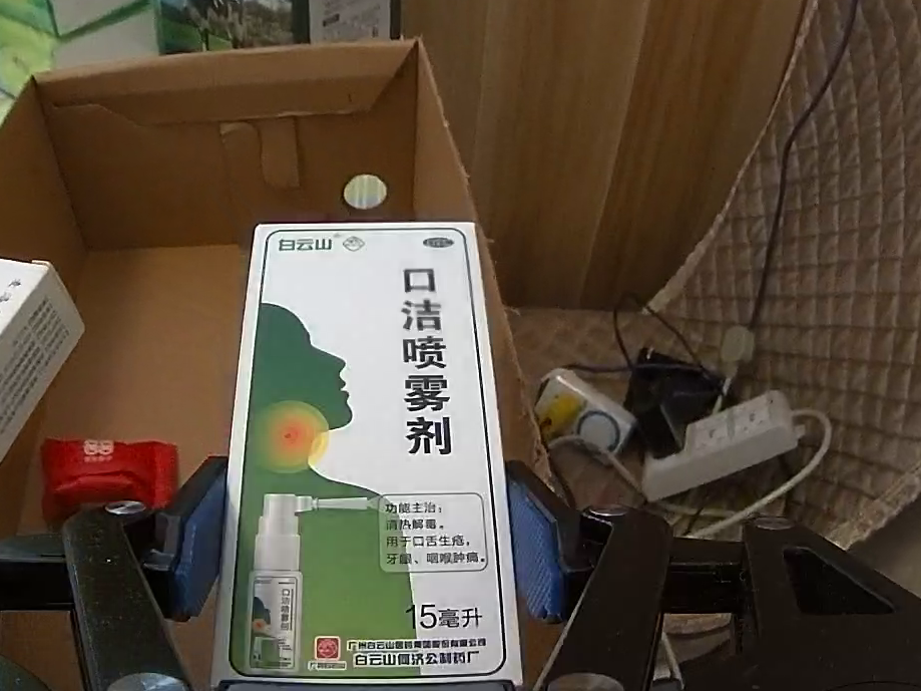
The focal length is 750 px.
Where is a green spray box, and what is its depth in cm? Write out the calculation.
Pixel: (367, 455)
Endpoints: (229, 455), (501, 451)
Apparent span = √((501 - 229)² + (455 - 451)²) = 272 px
True span ≈ 4.9 cm
Distance = focal length · true span / apparent span = 750 · 4.9 / 272 = 13.5 cm
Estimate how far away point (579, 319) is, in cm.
87.6
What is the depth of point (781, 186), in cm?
66.8
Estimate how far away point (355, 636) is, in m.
0.111
